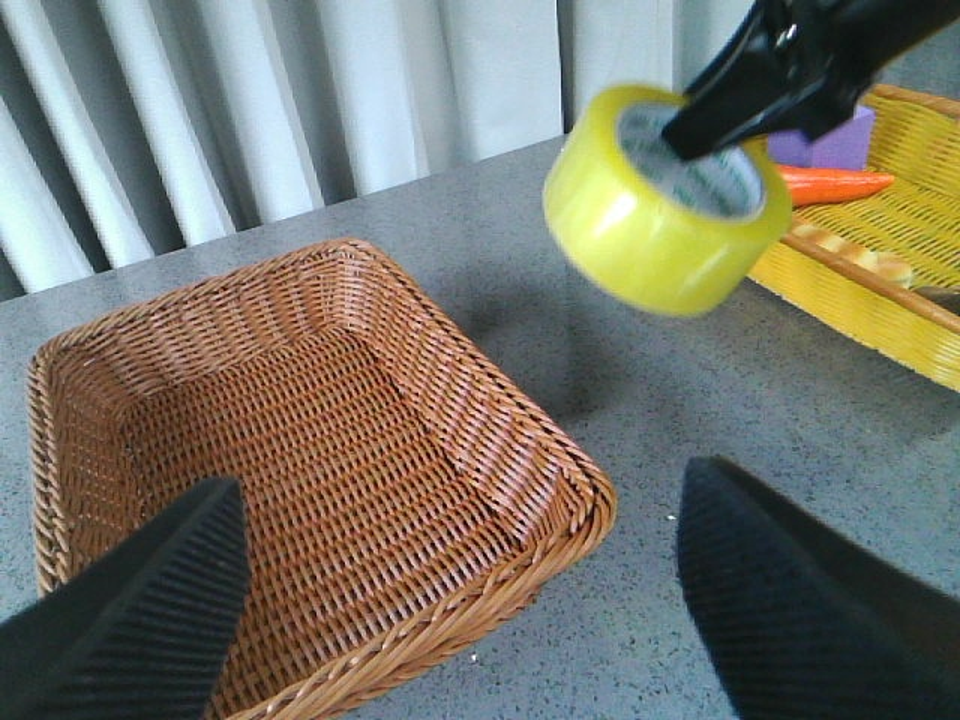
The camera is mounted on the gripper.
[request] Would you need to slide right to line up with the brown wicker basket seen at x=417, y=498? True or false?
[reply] false
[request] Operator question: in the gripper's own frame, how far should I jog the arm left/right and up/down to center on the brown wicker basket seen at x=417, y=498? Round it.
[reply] 3 cm to the left, 16 cm down
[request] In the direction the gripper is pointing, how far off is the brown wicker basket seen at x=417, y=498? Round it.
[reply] around 25 cm
